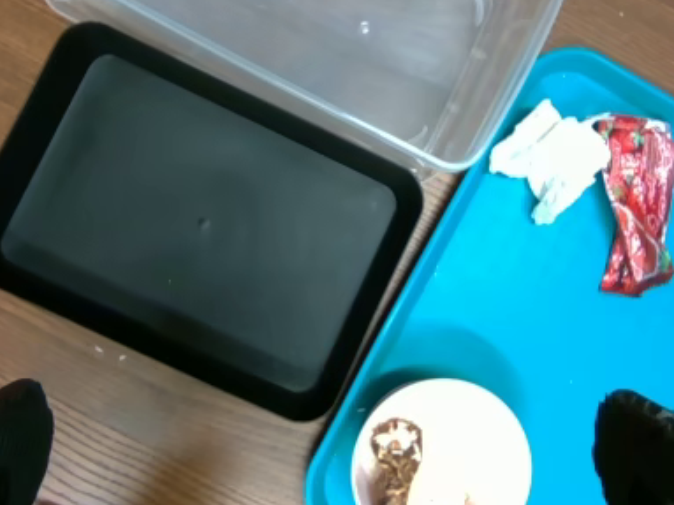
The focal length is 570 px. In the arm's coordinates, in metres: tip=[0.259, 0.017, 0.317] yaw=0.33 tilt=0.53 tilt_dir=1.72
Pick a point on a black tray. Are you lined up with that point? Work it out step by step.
Black tray: at (185, 219)
Going straight down, the gripper lands at: (275, 287)
Error right in the picture ≈ -0.066 m
Error up in the picture ≈ 0.048 m
Picture right, in the arm's axes = (cos(yaw), sin(yaw)) = (cos(0.33), sin(0.33)) = (0.946, 0.324)
Picture up, in the arm's axes = (-sin(yaw), cos(yaw)) = (-0.324, 0.946)
Move = error right × picture right + error up × picture up = -0.066 × (0.946, 0.324) + 0.048 × (-0.324, 0.946) = (-0.078, 0.024) m
Goal = tip + move = (0.259, 0.017) + (-0.078, 0.024) = (0.181, 0.041) m
Length of the move = √((-0.078)² + 0.024²) = 0.082 m
Lined up (within 0.02 m)? 0.082 ≥ 0.02, so no
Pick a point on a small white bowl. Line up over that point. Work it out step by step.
Small white bowl: at (474, 439)
Going straight down, the gripper lands at: (275, 287)
Error right in the picture ≈ 0.140 m
Error up in the picture ≈ -0.103 m
Picture right, in the arm's axes = (cos(yaw), sin(yaw)) = (cos(0.33), sin(0.33)) = (0.946, 0.324)
Picture up, in the arm's axes = (-sin(yaw), cos(yaw)) = (-0.324, 0.946)
Move = error right × picture right + error up × picture up = 0.140 × (0.946, 0.324) + (-0.103) × (-0.324, 0.946) = (0.166, -0.052) m
Goal = tip + move = (0.259, 0.017) + (0.166, -0.052) = (0.425, -0.035) m
Length of the move = √(0.166² + (-0.052)²) = 0.174 m
Lined up to begin with (within 0.02 m)? 0.174 ≥ 0.02, so no
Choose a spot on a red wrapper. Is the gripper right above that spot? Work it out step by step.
Red wrapper: at (637, 176)
Going straight down, the gripper lands at: (275, 287)
Error right in the picture ≈ 0.265 m
Error up in the picture ≈ 0.085 m
Picture right, in the arm's axes = (cos(yaw), sin(yaw)) = (cos(0.33), sin(0.33)) = (0.946, 0.324)
Picture up, in the arm's axes = (-sin(yaw), cos(yaw)) = (-0.324, 0.946)
Move = error right × picture right + error up × picture up = 0.265 × (0.946, 0.324) + 0.085 × (-0.324, 0.946) = (0.223, 0.166) m
Goal = tip + move = (0.259, 0.017) + (0.223, 0.166) = (0.482, 0.183) m
Length of the move = √(0.223² + 0.166²) = 0.278 m
Lined up (within 0.02 m)? 0.278 ≥ 0.02, so no
